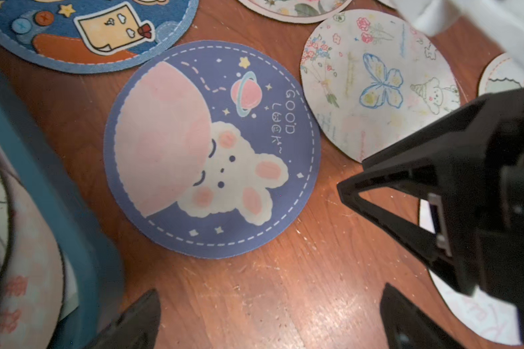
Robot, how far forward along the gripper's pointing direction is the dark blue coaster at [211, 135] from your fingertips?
Approx. 12.2 centimetres.
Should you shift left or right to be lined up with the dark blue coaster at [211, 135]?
Left.
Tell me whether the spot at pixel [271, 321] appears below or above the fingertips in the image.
In the image, the spot at pixel [271, 321] is below the fingertips.
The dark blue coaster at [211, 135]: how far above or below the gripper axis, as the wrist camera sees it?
Looks like 2.3 centimetres up.
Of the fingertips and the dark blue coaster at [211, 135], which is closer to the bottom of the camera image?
The fingertips are closer to the bottom edge than the dark blue coaster at [211, 135].
